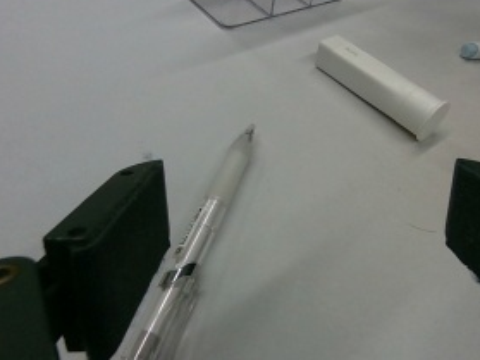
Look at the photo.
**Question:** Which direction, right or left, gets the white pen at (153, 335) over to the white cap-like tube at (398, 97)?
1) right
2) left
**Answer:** 1)

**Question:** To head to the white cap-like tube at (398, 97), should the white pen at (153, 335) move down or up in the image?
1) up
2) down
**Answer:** 1)

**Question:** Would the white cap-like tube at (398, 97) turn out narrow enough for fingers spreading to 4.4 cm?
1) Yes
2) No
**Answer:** 1)

